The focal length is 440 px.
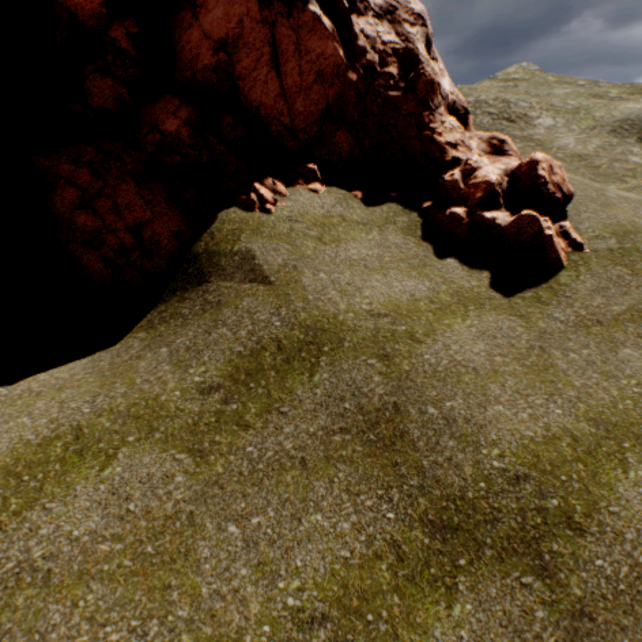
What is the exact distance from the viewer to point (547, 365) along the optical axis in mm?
7015

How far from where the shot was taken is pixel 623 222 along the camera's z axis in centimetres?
1027

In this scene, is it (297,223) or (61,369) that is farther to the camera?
(297,223)

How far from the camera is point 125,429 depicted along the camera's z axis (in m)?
5.90

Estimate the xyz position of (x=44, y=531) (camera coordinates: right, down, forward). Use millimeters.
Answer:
(-3123, 2376, 4878)

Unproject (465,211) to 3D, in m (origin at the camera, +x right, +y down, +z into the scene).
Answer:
(3.18, -2.39, 9.59)

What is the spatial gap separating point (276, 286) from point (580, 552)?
571cm

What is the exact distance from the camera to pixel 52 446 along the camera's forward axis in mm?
5731

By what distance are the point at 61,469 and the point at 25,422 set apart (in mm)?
1153

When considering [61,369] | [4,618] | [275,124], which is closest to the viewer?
[4,618]

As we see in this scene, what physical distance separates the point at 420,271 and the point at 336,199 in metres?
3.11

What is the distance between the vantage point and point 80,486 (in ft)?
17.4

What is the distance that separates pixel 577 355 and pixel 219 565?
20.8 feet

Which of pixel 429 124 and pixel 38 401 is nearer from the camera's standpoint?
pixel 38 401

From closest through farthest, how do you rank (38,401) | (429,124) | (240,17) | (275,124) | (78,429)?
(78,429) < (38,401) < (240,17) < (275,124) < (429,124)

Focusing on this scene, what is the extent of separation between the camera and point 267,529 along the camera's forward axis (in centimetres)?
512

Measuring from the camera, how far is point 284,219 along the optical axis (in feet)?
30.6

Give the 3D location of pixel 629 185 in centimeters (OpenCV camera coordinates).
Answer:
(1575, -689, 2227)

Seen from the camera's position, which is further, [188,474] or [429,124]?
[429,124]

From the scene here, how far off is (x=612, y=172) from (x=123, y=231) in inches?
1015

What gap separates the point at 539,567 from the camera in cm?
485

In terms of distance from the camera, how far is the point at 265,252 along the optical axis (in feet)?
26.9

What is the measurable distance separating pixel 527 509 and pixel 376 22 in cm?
1238
